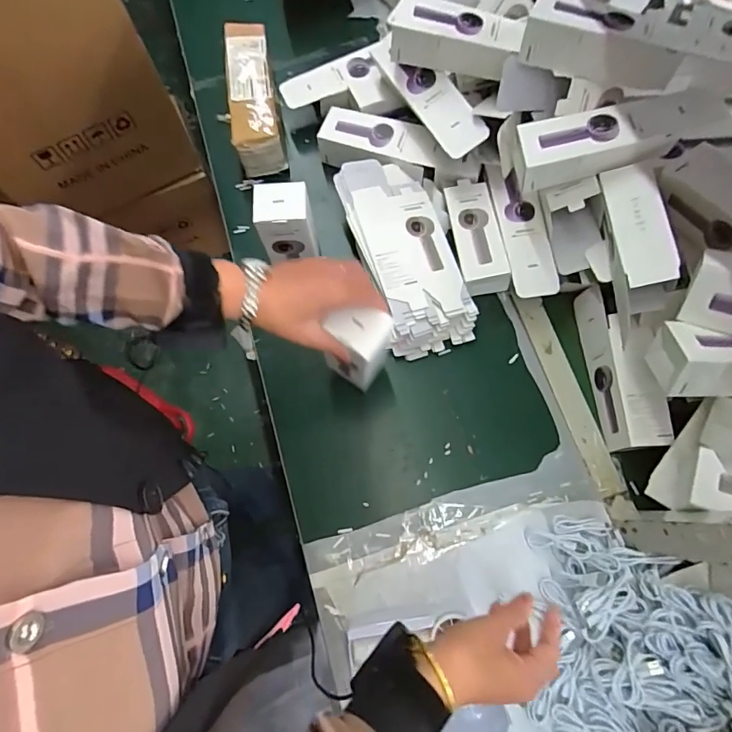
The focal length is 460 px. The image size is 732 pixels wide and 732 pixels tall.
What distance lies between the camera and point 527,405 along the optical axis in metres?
0.68

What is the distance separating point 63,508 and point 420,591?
1.700 ft

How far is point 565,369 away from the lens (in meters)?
0.69

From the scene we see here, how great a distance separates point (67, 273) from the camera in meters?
0.36

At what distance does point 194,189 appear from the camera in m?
1.30

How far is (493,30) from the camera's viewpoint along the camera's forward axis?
25.13 inches

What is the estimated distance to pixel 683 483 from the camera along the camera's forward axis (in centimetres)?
55.3

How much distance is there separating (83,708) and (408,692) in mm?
284

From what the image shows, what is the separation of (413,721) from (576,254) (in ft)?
1.95

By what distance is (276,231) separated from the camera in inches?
24.11

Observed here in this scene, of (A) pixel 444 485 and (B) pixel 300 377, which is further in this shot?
(B) pixel 300 377

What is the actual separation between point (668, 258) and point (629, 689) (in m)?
0.50

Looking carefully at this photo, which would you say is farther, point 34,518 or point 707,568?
point 707,568

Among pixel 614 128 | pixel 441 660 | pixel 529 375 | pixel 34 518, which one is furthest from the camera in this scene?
pixel 529 375

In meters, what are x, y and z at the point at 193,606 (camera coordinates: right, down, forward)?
(-0.120, 0.167, 0.322)

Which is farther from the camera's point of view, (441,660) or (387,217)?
(387,217)

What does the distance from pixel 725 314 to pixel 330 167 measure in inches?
24.54

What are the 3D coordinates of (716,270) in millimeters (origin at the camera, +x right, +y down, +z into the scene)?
(377, -103, 500)

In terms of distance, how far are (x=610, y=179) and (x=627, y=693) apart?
2.056 ft

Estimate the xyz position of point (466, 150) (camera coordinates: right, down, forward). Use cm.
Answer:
(14.6, -31.2, 67.4)

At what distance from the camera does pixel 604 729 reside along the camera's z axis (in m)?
0.55

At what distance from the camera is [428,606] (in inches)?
23.54

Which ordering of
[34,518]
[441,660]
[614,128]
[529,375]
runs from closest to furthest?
[34,518] → [441,660] → [614,128] → [529,375]
